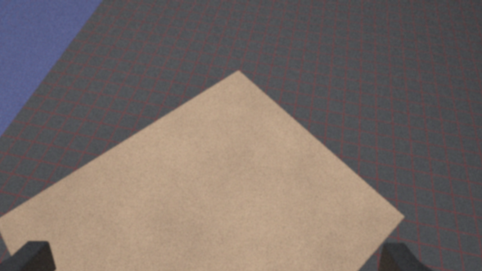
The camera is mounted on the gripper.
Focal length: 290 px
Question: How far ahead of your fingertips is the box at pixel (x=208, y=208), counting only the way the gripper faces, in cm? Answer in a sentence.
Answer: The approach-axis offset between the TCP and the box is 10.6 cm.

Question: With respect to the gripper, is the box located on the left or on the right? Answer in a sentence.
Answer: Relative to my fingers, the box is on my left.

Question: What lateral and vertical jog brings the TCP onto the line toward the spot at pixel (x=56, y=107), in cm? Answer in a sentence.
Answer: The in-plane displacement between the gripper axis and the spot at pixel (x=56, y=107) amounts to 18.9 cm to the left and 0.3 cm up.

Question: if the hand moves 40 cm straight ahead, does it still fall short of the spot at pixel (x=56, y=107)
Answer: no

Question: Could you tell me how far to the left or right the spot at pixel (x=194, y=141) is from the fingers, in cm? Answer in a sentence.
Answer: Centering the tool tip on the spot at pixel (x=194, y=141) calls for a sideways translation of 3.4 cm to the left.

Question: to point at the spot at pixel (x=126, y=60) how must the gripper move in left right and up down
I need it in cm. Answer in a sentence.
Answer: To center the spot at pixel (x=126, y=60) on the tool axis, the gripper moves 13.1 cm to the left and 4.7 cm up.

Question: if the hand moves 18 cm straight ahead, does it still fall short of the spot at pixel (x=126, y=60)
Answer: yes

